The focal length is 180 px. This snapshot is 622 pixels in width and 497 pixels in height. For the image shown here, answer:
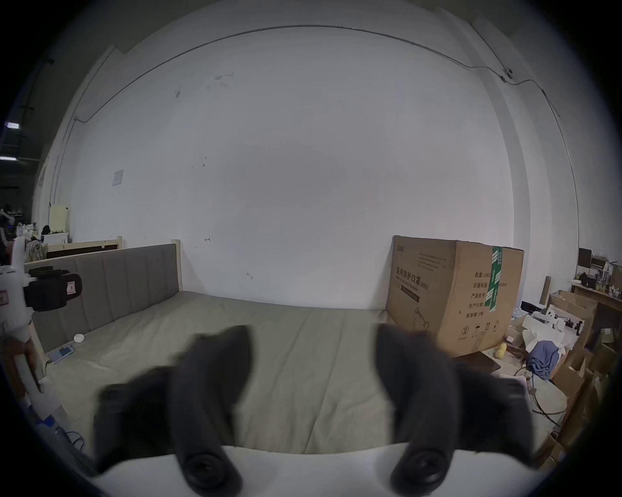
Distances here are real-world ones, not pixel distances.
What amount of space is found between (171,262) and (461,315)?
167.8 cm

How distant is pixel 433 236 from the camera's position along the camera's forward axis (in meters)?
1.106

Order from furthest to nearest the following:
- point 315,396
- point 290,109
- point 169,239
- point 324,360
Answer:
1. point 169,239
2. point 290,109
3. point 324,360
4. point 315,396

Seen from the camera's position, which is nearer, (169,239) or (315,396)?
(315,396)

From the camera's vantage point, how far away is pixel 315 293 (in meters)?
1.172

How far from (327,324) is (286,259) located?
47.4 centimetres

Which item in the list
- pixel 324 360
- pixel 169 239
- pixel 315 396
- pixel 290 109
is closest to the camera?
pixel 315 396

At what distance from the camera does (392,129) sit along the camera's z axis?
104.6 centimetres

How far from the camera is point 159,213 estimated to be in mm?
1163

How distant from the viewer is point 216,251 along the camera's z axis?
117.5 centimetres

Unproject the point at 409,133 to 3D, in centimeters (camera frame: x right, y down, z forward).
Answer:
(71.4, -83.7, 104.0)

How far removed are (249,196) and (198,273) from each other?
2.228ft

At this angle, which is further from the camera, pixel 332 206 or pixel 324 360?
pixel 332 206

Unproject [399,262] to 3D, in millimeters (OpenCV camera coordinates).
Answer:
(529, 79, 1010)

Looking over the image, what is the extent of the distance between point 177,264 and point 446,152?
2.218 m

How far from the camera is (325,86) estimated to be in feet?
3.402

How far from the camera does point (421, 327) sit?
0.674m

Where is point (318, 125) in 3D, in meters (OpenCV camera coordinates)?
(0.057, -0.841, 1.073)

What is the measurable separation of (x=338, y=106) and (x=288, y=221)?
91.5 cm

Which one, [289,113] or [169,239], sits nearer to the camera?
[289,113]

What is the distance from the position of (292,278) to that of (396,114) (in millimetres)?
1413

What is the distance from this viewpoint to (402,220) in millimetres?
1109

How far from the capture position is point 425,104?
99.6 cm
